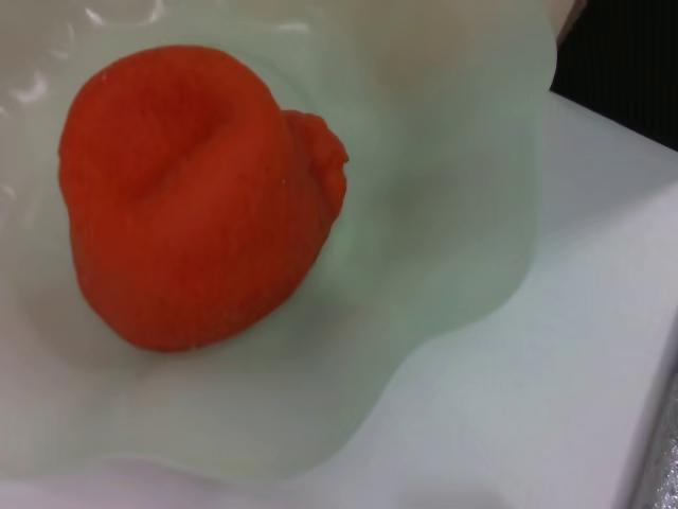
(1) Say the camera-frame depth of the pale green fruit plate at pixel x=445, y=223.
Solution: 19.6 centimetres
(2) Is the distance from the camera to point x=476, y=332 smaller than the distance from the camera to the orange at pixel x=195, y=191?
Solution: No
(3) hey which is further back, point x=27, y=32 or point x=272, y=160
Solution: Point x=27, y=32
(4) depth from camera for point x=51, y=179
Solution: 22.2 centimetres
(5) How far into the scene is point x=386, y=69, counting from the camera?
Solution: 23.3 centimetres
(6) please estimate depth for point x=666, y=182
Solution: 24.0 centimetres
